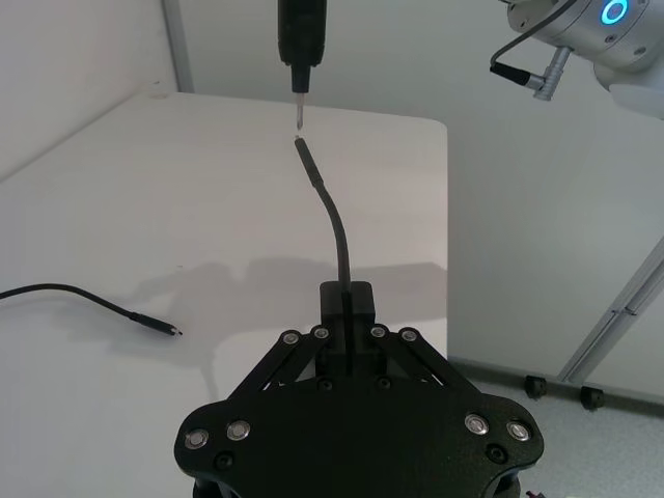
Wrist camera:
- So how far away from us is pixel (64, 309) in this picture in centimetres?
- roughly 32.5 cm
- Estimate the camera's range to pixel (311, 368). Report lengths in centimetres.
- roughly 14.3 cm
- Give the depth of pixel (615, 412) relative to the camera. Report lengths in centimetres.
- roughly 120.0 cm
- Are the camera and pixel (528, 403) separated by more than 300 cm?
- no
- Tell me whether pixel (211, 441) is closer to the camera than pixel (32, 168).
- yes
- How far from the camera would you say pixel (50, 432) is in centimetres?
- roughly 25.0 cm
